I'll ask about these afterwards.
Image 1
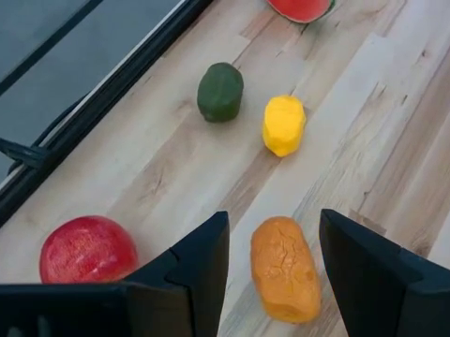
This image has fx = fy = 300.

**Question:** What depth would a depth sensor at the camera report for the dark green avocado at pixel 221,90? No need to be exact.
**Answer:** That's 343 mm.

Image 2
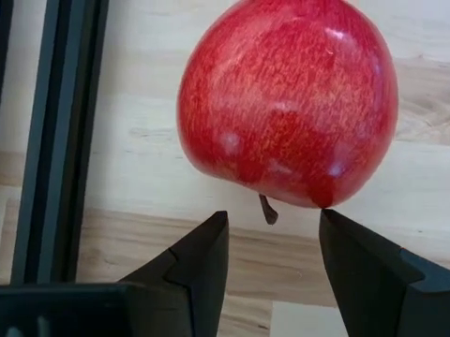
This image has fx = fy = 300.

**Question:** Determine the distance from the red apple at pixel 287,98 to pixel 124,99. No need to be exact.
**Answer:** They're about 117 mm apart.

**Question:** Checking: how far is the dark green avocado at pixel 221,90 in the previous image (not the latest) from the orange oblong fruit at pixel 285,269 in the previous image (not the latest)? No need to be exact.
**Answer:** About 203 mm apart.

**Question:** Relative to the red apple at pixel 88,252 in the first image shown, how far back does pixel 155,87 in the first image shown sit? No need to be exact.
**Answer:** It's 147 mm farther away.

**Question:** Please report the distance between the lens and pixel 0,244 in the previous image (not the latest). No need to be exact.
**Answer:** 358 mm or so.

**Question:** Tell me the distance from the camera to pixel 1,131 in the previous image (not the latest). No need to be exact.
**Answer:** 1582 mm.

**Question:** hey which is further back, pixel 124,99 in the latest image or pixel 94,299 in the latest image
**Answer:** The farther one is pixel 124,99 in the latest image.

